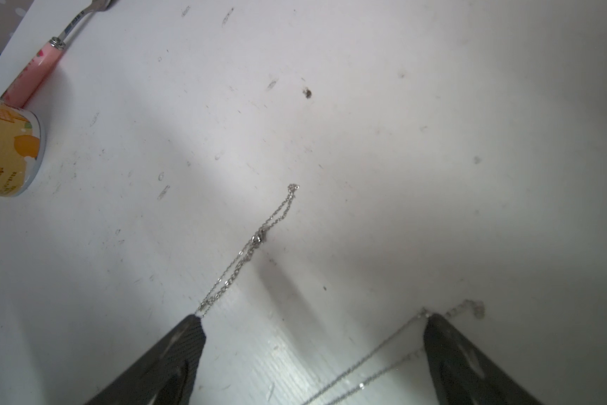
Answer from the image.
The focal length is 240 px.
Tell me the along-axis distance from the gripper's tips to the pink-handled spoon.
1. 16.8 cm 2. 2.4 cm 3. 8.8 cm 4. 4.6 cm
1. 16.8 cm
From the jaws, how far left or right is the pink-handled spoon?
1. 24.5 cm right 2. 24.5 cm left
2. 24.5 cm left
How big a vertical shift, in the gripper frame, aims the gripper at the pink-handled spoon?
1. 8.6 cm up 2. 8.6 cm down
1. 8.6 cm up
